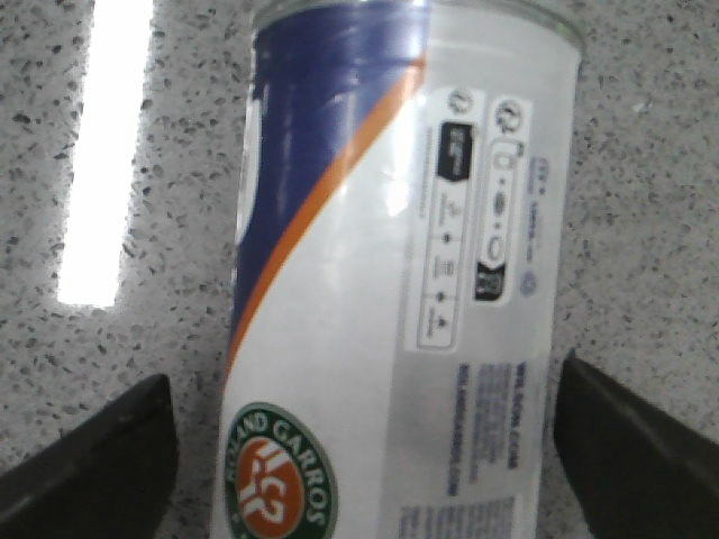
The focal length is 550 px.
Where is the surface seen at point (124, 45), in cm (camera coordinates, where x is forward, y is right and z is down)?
(14.8, -6.1, -5.6)

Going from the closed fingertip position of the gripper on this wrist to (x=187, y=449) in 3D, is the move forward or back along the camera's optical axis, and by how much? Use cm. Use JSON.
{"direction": "forward", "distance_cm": 3.9}

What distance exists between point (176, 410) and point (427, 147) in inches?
4.17

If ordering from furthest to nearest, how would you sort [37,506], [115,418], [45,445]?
[45,445]
[115,418]
[37,506]

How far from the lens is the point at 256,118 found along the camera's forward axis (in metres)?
0.108

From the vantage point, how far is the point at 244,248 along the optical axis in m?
0.107

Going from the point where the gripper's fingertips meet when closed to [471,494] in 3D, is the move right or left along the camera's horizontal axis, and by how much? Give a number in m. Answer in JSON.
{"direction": "right", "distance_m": 0.017}

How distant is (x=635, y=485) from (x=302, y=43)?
9.1cm

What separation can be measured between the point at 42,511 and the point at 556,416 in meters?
0.093

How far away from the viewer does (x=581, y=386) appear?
0.337ft

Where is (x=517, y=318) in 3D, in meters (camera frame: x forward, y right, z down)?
(0.102, 0.030, 0.011)

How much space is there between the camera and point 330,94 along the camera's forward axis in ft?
0.315

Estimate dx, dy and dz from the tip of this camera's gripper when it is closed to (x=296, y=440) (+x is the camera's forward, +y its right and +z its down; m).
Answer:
(-0.019, -0.013, 0.000)

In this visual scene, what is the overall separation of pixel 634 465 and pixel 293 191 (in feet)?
0.233

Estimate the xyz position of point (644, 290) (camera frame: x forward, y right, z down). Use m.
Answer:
(0.190, 0.098, 0.011)

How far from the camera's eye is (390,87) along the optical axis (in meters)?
0.094

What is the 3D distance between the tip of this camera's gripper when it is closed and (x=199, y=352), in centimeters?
6.1

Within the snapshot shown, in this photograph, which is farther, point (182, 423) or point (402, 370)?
point (182, 423)

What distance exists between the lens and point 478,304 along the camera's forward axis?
0.320ft

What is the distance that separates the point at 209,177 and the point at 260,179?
55 mm

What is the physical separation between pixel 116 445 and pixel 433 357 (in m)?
0.053

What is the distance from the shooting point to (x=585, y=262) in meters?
0.184

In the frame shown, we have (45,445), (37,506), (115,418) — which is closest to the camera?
(37,506)

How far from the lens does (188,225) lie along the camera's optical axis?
0.503 ft

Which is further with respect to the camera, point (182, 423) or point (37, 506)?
point (182, 423)

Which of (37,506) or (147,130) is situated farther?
(147,130)

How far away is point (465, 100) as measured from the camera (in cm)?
9.5
